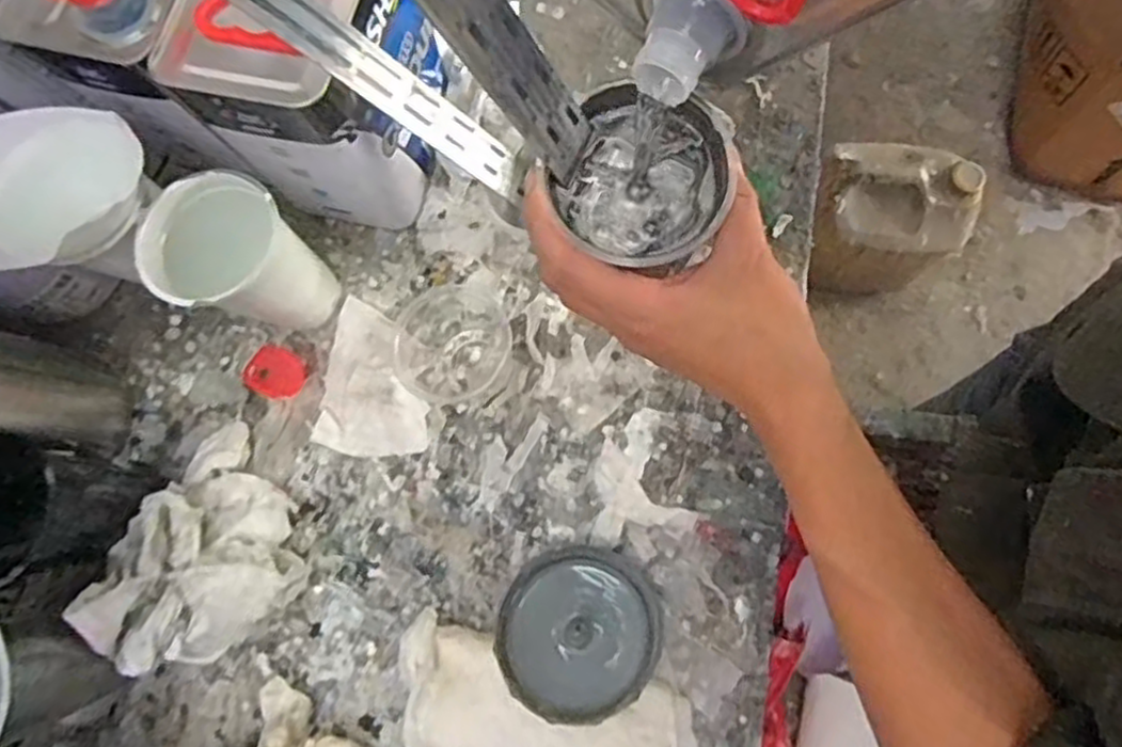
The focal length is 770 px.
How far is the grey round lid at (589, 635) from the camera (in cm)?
50.0
